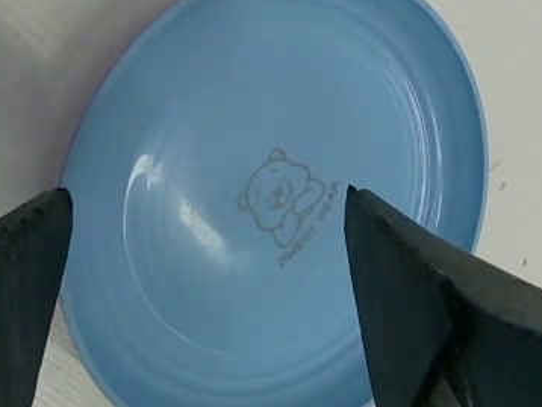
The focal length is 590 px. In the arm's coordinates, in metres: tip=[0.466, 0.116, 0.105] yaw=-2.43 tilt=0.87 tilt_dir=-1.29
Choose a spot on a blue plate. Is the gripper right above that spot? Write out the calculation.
Blue plate: pixel (285, 205)
Going straight down, the gripper lands at: (117, 187)
Offset right in the image ~ 0.075 m
Offset up in the image ~ -0.014 m
Image right, in the arm's axes = (cos(yaw), sin(yaw)) = (cos(-2.43), sin(-2.43)) = (-0.757, -0.653)
Image up, in the arm's axes = (-sin(yaw), cos(yaw)) = (0.653, -0.757)
Move = offset right * image right + offset up * image up = 0.075 * (-0.757, -0.653) + (-0.014) * (0.653, -0.757) = (-0.066, -0.038) m
New position = tip + move = (0.466, 0.116) + (-0.066, -0.038) = (0.400, 0.078) m
Distance to move = sqrt((-0.066)**2 + (-0.038)**2) = 0.076 m
Lined up (within 0.02 m)? 0.076 >= 0.02, so no
